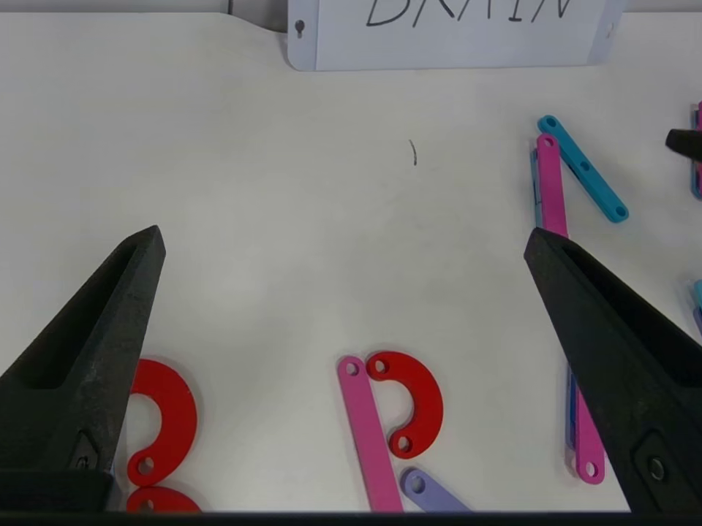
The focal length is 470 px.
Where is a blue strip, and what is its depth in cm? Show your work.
Location: (614, 209)
Edges: (542, 117), (623, 220)
Span in pixels = √((623 - 542)² + (220 - 117)²) = 131 px
Actual span ≈ 11.7 cm
Distance from the camera = focal length · actual span / span in pixels = 470 · 11.7 / 131 = 42.0 cm
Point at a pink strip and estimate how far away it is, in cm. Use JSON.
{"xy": [351, 370], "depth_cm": 31.4}
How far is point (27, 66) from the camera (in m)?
0.352
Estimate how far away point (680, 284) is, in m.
0.402
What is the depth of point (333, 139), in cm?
38.4
